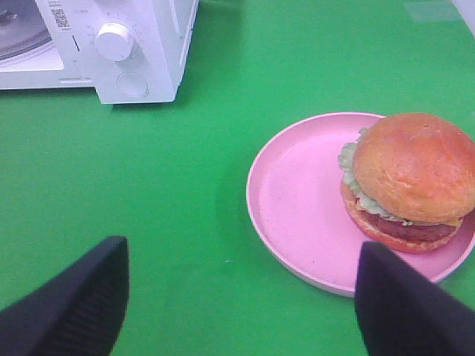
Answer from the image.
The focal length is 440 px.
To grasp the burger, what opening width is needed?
11.6 centimetres
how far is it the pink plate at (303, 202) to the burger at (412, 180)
12.2 centimetres
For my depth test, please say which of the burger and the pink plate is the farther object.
the pink plate
